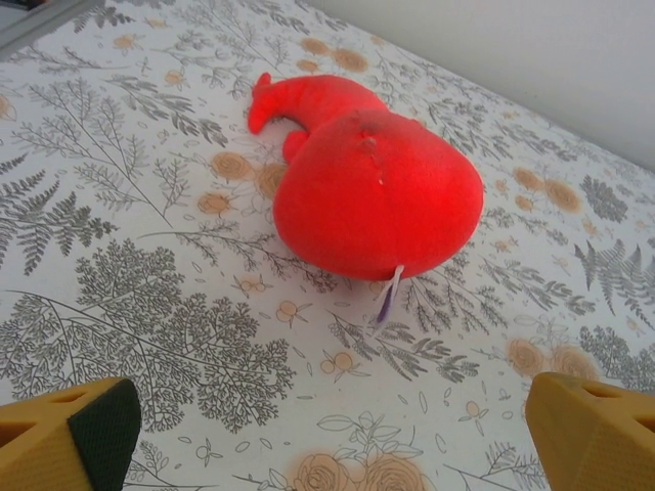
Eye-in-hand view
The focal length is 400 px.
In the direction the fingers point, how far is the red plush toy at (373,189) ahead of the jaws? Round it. 13 cm.
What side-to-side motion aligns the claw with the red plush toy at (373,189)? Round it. Right by 2 cm.
